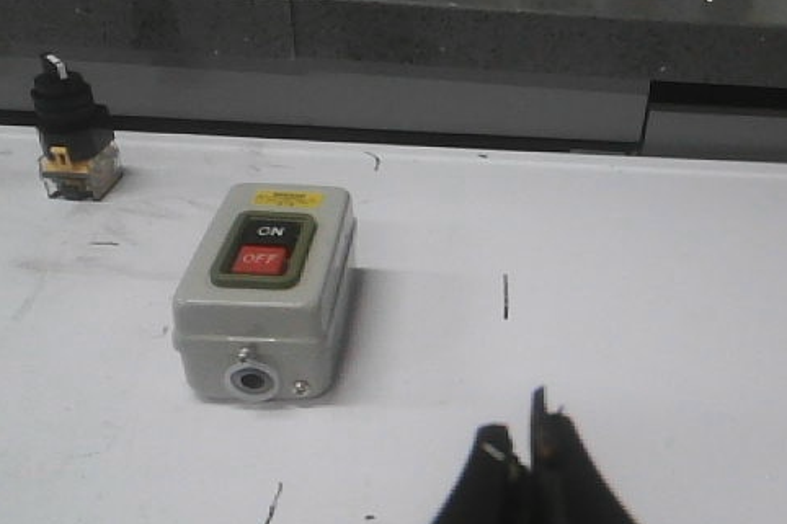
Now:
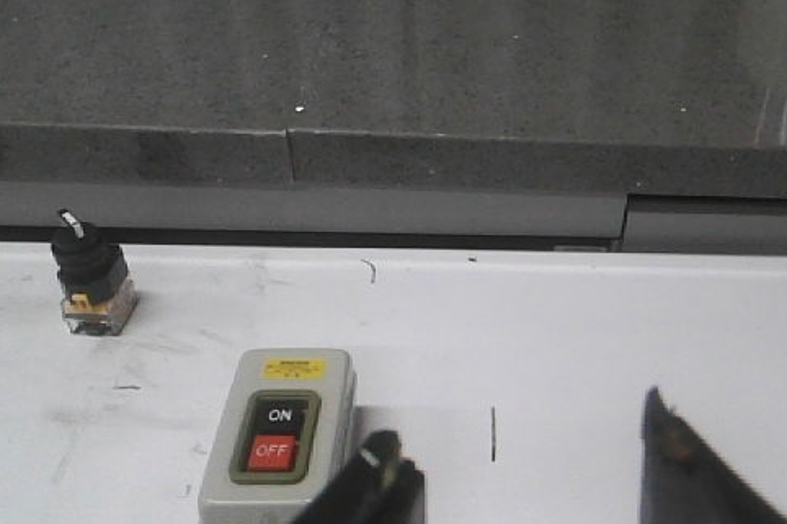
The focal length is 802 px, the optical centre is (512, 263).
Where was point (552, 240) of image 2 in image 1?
[568, 143]
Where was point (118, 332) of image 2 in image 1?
[99, 198]
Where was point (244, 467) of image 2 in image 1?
[228, 270]
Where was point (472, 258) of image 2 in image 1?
[483, 155]
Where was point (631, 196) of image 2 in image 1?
[654, 86]
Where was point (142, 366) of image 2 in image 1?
[123, 227]
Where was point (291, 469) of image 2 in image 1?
[282, 274]
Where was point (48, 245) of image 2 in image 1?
[33, 128]
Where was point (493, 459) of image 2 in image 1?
[506, 317]
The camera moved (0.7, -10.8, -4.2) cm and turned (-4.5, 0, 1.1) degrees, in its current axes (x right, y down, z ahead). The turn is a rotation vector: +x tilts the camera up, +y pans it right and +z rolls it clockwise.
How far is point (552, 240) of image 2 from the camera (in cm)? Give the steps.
Same point in image 1: (568, 143)
Lens distortion: small
Corrected for the turn = (568, 143) rotated by (4.5, 0, -1.1) degrees = (566, 77)
Shift in y = 77 - 240 = -163 px
Pixels from centre = 77 - 263 = -186 px
Depth = (focal length * move down - pixels from centre * move ahead) / shift = (802 * (-10.8) - (-186) * (-4.2)) / (-163) = (-8661.6 - 781.2) / (-163) = -9442.8 / (-163) = 57.9 cm
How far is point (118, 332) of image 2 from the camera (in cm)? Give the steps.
Same point in image 1: (99, 198)
Lens distortion: small
Corrected for the turn = (99, 198) rotated by (4.5, 0, -1.1) degrees = (93, 142)
Shift in y = 142 - 332 = -190 px
Pixels from centre = 142 - 263 = -121 px
Depth = (focal length * move down - pixels from centre * move ahead) / shift = (802 * (-10.8) - (-121) * (-4.2)) / (-190) = (-8661.6 - 508.2) / (-190) = -9169.8 / (-190) = 48.3 cm
